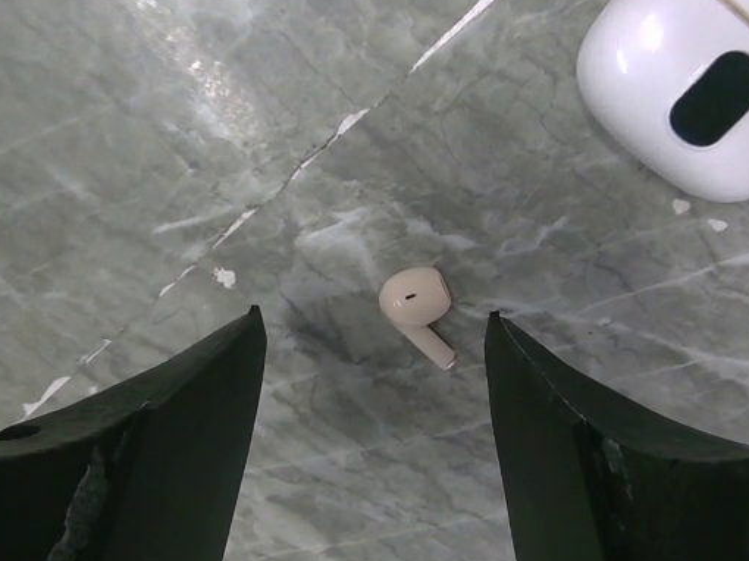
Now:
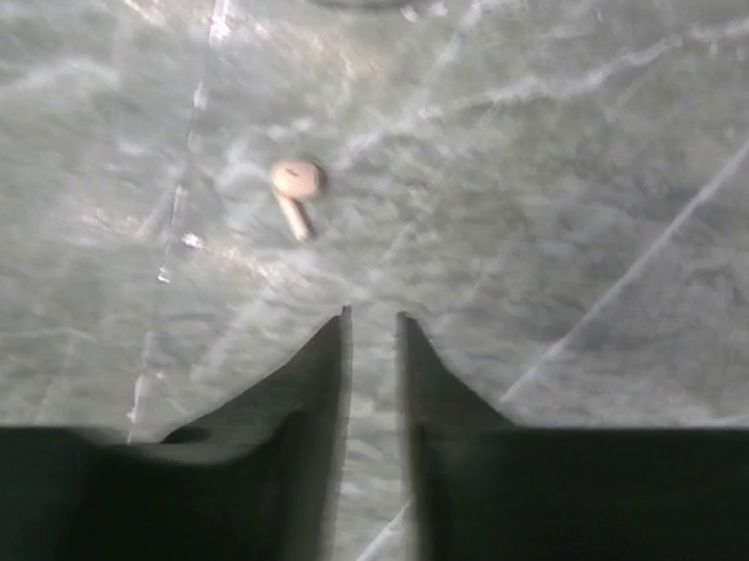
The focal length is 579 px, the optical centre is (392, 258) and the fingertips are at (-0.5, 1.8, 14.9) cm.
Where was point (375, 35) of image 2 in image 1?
[620, 199]
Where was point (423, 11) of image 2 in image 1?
[698, 212]
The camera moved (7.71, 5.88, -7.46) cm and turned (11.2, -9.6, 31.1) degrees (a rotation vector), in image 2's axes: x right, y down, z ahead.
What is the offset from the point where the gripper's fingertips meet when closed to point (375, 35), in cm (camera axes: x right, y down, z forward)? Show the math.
In image 1: (620, 199)
Lens distortion: small
Corrected for the turn = (620, 199) rotated by (-11.2, 9.6, -31.1) degrees = (691, 165)
Parallax in x = 691 − 375 = 316 px
Pixels from centre = 691 − 392 = 299 px
Depth = (focal length × move right − pixels from centre × move ahead) ÷ parallax = (579 × 7.71 − 299 × (-7.46)) ÷ 316 = (4464.09 − (-2230.54)) ÷ 316 = 6694.63 ÷ 316 = 21.2 cm
Right of the camera = (x − centre x) × depth ÷ focal length = (375 − 392) × 21.2 ÷ 579 = -0.6 cm
Down from the camera = (y − centre y) × depth ÷ focal length = (35 − 258) × 21.2 ÷ 579 = -8.2 cm
From the fingertips = (right, down, depth) − fingertips = (-0.6, -8.2, 21.2) − (-0.5, 1.8, 14.9) = (-0.1, -10.0, 6.3) cm
If I closed now, would that point be between the fingertips? no
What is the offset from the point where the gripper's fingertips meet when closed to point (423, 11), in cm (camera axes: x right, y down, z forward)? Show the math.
In image 1: (698, 212)
Lens distortion: small
Corrected for the turn = (698, 212) rotated by (-11.2, 9.6, -31.1) degrees = (775, 130)
Parallax in x = 775 − 423 = 352 px
Pixels from centre = 775 − 392 = 383 px
Depth = (focal length × move right − pixels from centre × move ahead) ÷ parallax = (579 × 7.71 − 383 × (-7.46)) ÷ 352 = (4464.09 − (-2857.18)) ÷ 352 = 7321.27 ÷ 352 = 20.8 cm
Right of the camera = (x − centre x) × depth ÷ focal length = (423 − 392) × 20.8 ÷ 579 = 1.1 cm
Down from the camera = (y − centre y) × depth ÷ focal length = (11 − 258) × 20.8 ÷ 579 = -8.9 cm
From the fingertips = (right, down, depth) − fingertips = (1.1, -8.9, 20.8) − (-0.5, 1.8, 14.9) = (1.6, -10.7, 5.9) cm
If I closed now, would that point be between the fingertips? no
